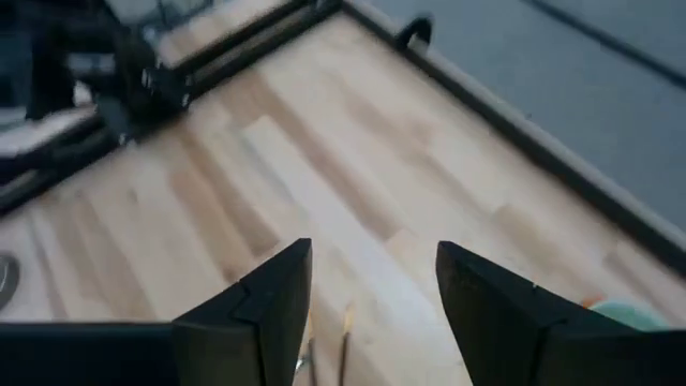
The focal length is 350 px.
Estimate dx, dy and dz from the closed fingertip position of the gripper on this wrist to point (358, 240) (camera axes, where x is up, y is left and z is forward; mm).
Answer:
(-38, -7, 326)

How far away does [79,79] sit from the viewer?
1.477ft

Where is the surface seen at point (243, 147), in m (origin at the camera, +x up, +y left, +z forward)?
(0.070, 0.148, 0.514)

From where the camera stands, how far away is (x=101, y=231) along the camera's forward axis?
47.5 centimetres

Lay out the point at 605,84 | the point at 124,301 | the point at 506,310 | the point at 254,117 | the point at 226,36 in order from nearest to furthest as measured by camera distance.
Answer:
the point at 506,310
the point at 124,301
the point at 254,117
the point at 226,36
the point at 605,84

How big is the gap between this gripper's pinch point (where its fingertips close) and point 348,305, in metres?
0.312

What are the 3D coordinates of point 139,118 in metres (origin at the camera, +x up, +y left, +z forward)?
(0.117, 0.311, 0.529)

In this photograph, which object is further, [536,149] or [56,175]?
[56,175]

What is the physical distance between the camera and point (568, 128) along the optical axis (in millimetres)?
1485

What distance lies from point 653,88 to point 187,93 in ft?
6.275

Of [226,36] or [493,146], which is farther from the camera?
[226,36]

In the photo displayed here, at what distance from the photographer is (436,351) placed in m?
0.372

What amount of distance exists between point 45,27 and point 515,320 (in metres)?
0.559

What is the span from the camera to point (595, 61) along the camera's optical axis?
63.88 inches

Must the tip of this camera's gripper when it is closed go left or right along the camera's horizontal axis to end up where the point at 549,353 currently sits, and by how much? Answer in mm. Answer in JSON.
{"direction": "right", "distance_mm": 23}

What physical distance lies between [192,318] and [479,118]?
505mm

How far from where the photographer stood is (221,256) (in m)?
0.442

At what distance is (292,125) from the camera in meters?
0.523

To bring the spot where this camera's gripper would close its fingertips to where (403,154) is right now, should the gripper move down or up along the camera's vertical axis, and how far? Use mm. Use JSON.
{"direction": "up", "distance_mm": 74}

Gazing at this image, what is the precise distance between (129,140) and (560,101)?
5.505 feet

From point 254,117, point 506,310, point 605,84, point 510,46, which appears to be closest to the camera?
point 506,310

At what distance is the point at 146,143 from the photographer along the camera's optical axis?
1.754 feet

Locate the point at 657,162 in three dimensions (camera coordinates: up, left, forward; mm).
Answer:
(129, -1247, 1377)

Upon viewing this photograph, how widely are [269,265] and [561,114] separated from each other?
1768mm

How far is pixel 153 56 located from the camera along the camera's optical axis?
513 mm

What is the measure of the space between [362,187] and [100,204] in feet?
1.229

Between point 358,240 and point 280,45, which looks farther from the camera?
point 280,45
